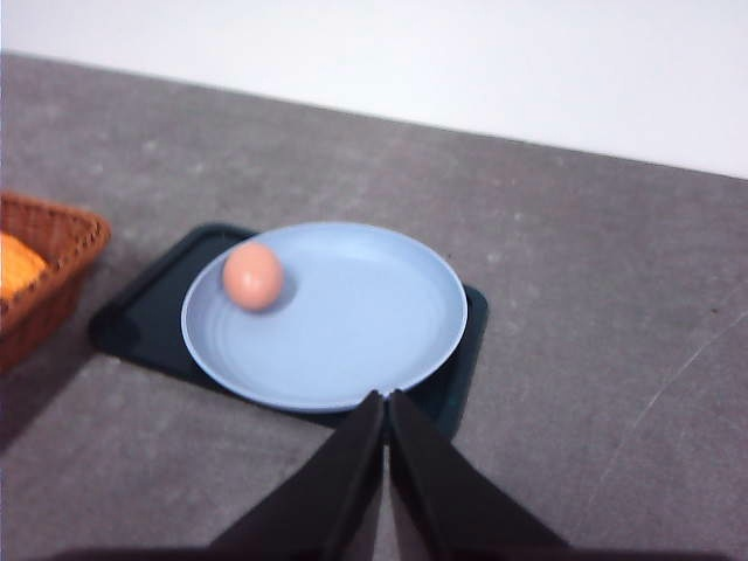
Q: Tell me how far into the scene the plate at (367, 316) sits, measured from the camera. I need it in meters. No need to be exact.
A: I'd say 0.40 m.
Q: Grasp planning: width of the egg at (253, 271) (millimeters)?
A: Roughly 43 mm.
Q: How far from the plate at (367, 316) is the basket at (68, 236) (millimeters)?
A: Estimated: 227 mm.
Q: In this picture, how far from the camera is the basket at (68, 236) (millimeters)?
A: It's roughly 389 mm from the lens.
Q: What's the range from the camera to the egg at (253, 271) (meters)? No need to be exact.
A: Its depth is about 0.38 m.
